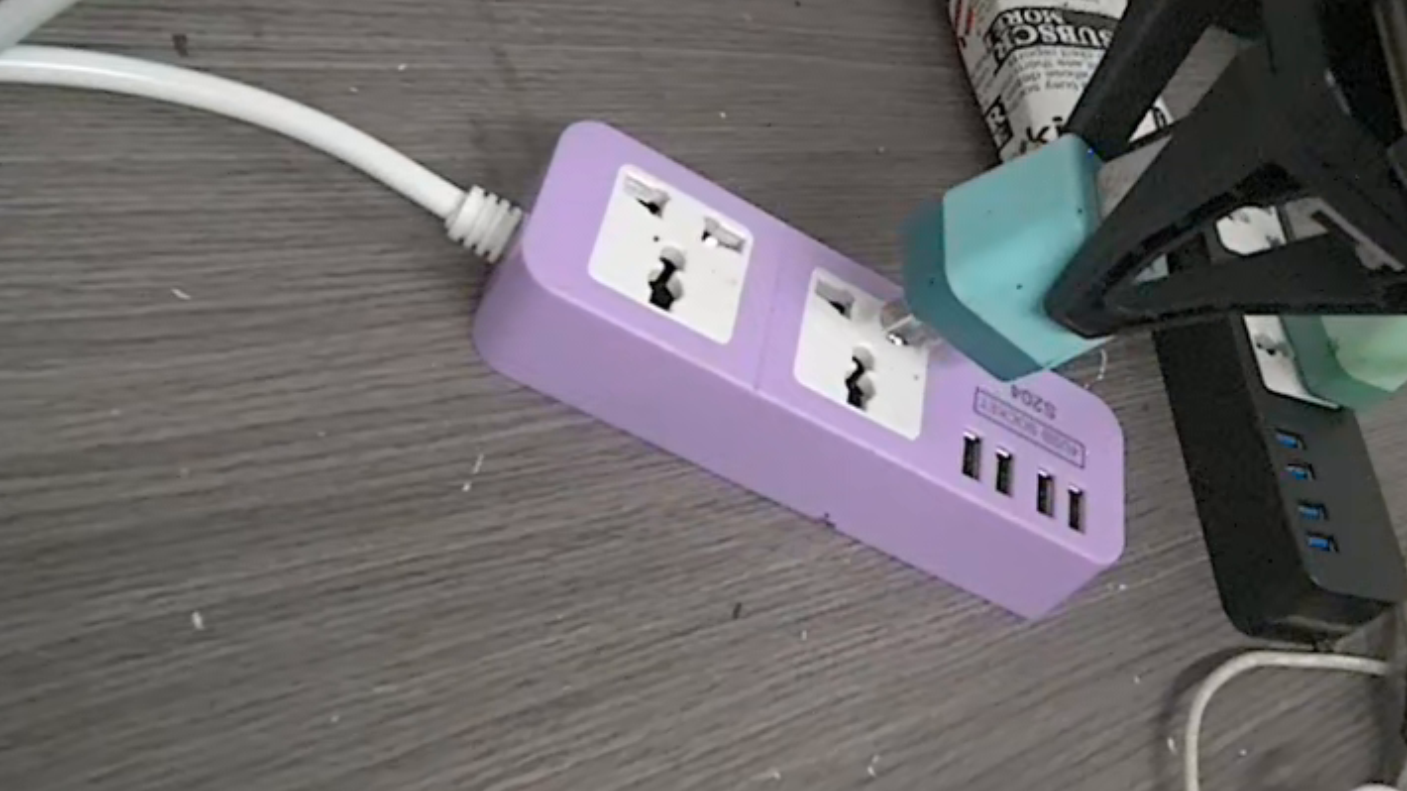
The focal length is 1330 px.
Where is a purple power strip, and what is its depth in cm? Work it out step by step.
Pixel: (674, 312)
Endpoints: (522, 233), (1123, 530)
Apparent size = sqrt((1123 - 522)**2 + (530 - 233)**2) = 670 px
Real size ~ 15.7 cm
Depth = focal length * real size / apparent size = 1330 * 15.7 / 670 = 31.2 cm
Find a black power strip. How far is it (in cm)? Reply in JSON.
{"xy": [1308, 567], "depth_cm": 37.0}
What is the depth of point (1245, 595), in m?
0.382
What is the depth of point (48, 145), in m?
0.259
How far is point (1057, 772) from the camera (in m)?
0.326
